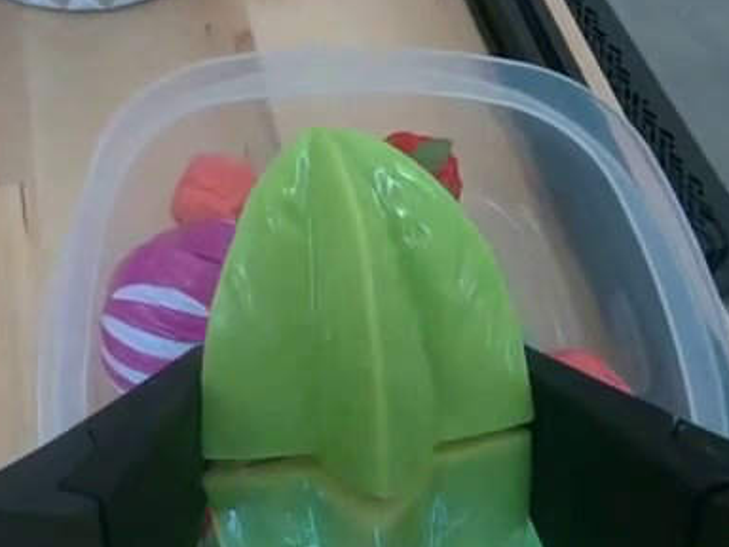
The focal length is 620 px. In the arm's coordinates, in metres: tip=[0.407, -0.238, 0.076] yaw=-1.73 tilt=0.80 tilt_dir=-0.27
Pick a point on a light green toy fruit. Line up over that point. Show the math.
Light green toy fruit: at (365, 373)
Going straight down, the gripper lands at: (358, 366)
Offset right in the image ≈ -0.005 m
Offset up in the image ≈ -0.008 m
Image right, in the arm's axes = (cos(yaw), sin(yaw)) = (cos(-1.73), sin(-1.73)) = (-0.159, -0.987)
Image up, in the arm's axes = (-sin(yaw), cos(yaw)) = (0.987, -0.159)
Move = offset right * image right + offset up * image up = -0.005 * (-0.159, -0.987) + (-0.008) * (0.987, -0.159) = (-0.007, 0.006) m
Target = tip + move = (0.407, -0.238) + (-0.007, 0.006) = (0.400, -0.232) m
Length of the move = sqrt((-0.007)^2 + 0.006^2) = 0.009 m
Lined up before the move (within 0.02 m)? 0.009 < 0.02, so yes
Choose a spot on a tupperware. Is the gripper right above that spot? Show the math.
Tupperware: at (576, 217)
Going straight down, the gripper lands at: (358, 366)
Offset right in the image ≈ 0.087 m
Offset up in the image ≈ 0.069 m
Image right, in the arm's axes = (cos(yaw), sin(yaw)) = (cos(-1.73), sin(-1.73)) = (-0.159, -0.987)
Image up, in the arm's axes = (-sin(yaw), cos(yaw)) = (0.987, -0.159)
Move = offset right * image right + offset up * image up = 0.087 * (-0.159, -0.987) + 0.069 * (0.987, -0.159) = (0.054, -0.097) m
Target = tip + move = (0.407, -0.238) + (0.054, -0.097) = (0.461, -0.335) m
Length of the move = sqrt(0.054^2 + (-0.097)^2) = 0.111 m
Lined up (within 0.02 m)? 0.111 >= 0.02, so no
